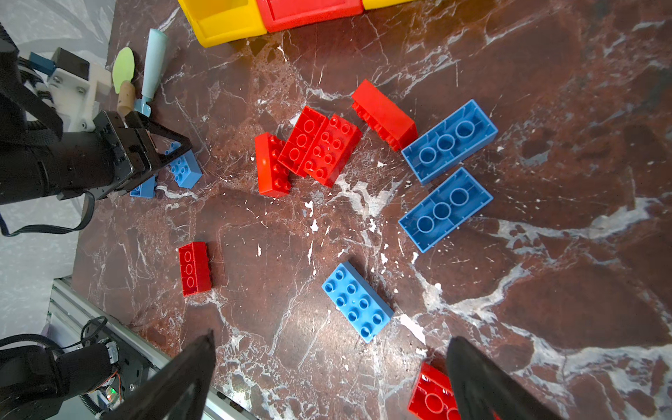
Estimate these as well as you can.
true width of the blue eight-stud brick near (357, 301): 4 cm.
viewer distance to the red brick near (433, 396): 19 cm.
